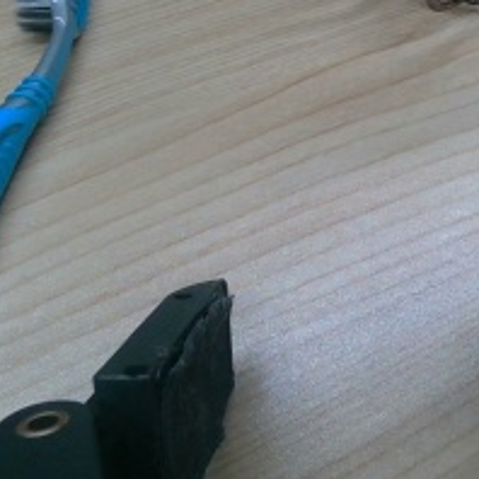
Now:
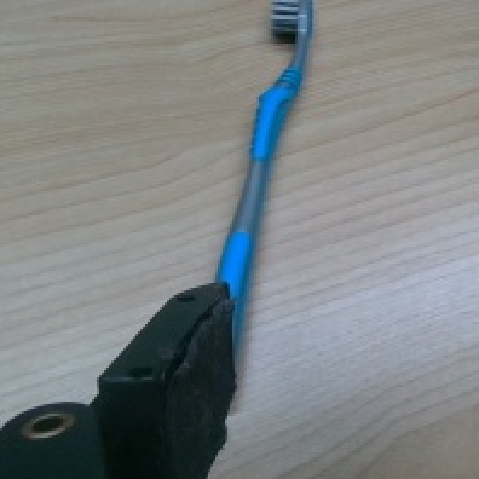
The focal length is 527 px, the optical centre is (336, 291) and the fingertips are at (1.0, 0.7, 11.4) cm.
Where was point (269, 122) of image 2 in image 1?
out of view
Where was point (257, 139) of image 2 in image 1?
out of view
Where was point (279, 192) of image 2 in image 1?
[1, 266]
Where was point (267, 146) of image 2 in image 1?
out of view
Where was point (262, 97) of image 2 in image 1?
out of view
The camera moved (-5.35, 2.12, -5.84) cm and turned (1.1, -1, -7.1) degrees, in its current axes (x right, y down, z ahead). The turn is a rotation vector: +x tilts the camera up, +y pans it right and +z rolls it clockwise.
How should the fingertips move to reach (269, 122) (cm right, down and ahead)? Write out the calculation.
Same point in image 1: out of view, so can't triangulate
Depth by eye ~ 18.0 cm
Right of the camera = (x - centre x) * depth / focal length = (269 - 336) * 18.0 / 527 = -2.3 cm
Down from the camera = (y - centre y) * depth / focal length = (122 - 291) * 18.0 / 527 = -5.8 cm
Offset = (right, down, depth) - fingertips = (-2.3, -5.8, 18.0) - (1.0, 0.7, 11.4) = (-3.3, -6.5, 6.6) cm
If I closed now, would that point be between the fingertips? no
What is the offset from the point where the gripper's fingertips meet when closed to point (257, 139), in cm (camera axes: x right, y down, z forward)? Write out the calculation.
Same point in image 1: out of view, so can't triangulate
Depth by eye ~ 17.6 cm
Right of the camera = (x - centre x) * depth / focal length = (257 - 336) * 17.6 / 527 = -2.6 cm
Down from the camera = (y - centre y) * depth / focal length = (139 - 291) * 17.6 / 527 = -5.1 cm
Offset = (right, down, depth) - fingertips = (-2.6, -5.1, 17.6) - (1.0, 0.7, 11.4) = (-3.6, -5.8, 6.2) cm
If I closed now, would that point be between the fingertips? no
